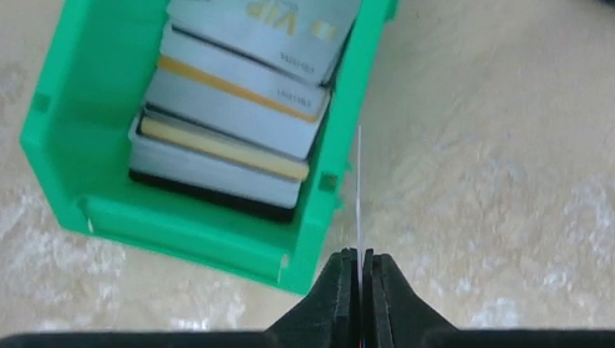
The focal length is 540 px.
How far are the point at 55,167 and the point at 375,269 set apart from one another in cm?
15.2

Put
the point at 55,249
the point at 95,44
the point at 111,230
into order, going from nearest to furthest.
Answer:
1. the point at 95,44
2. the point at 111,230
3. the point at 55,249

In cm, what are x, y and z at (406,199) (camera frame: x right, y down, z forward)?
(5.2, 1.3, 28.0)

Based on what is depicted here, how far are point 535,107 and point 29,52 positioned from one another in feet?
0.882

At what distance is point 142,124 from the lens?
275mm

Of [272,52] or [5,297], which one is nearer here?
[272,52]

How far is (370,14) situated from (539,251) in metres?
0.158

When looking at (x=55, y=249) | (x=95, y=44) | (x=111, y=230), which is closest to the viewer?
(x=95, y=44)

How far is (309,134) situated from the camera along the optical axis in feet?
0.881

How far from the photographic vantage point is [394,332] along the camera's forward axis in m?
0.087

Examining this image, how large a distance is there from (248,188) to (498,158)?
0.427 ft

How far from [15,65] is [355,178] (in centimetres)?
18.8

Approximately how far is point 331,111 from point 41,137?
109mm

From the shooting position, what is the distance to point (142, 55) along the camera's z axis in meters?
0.265

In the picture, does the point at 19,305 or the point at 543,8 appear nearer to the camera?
the point at 543,8

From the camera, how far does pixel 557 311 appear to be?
0.894ft

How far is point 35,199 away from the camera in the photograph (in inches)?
11.73

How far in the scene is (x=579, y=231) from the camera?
0.890 ft

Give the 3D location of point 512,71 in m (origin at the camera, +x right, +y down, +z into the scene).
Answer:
(0.109, -0.055, 0.275)

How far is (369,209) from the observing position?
28.2cm

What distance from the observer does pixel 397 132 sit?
11.04 inches

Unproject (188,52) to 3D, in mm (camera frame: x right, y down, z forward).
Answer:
(-58, -61, 275)
